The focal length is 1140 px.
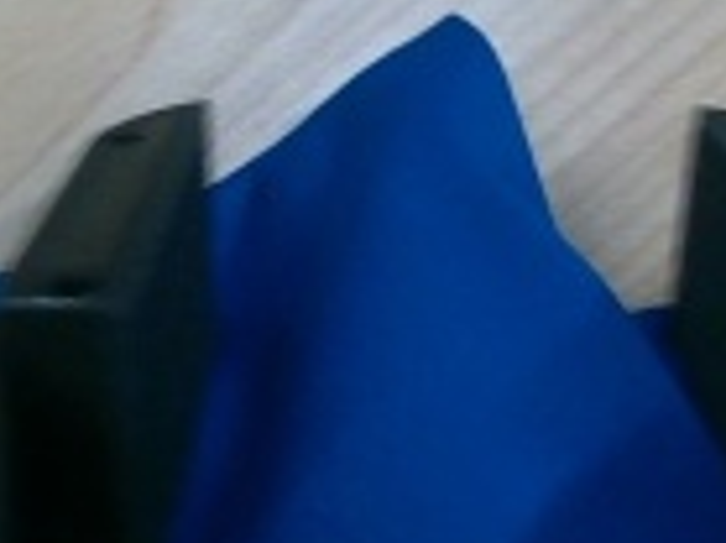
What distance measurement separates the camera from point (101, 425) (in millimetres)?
74

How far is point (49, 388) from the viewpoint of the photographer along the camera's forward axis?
7.3 centimetres

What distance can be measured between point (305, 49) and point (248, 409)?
0.047 metres

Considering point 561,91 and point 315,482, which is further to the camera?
point 561,91

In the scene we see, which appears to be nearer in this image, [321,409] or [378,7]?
[321,409]

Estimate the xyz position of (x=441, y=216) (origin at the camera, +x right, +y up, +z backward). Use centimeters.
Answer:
(0.7, 0.5, -9.7)

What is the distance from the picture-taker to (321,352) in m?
0.093

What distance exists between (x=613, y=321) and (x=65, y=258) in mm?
45

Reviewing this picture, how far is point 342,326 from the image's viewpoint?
93 millimetres

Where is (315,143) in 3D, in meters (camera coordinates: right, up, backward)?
(-0.005, 0.013, -0.112)

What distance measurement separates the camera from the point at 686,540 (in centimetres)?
8.8

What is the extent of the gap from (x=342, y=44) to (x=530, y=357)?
0.159 feet

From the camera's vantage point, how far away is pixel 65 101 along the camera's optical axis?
121mm

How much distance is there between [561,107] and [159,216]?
57mm

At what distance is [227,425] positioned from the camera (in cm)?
9.4

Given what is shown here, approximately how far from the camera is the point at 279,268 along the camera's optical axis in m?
0.099

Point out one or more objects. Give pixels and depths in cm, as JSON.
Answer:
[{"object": "cloth", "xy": [415, 451], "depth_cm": 8.9}]
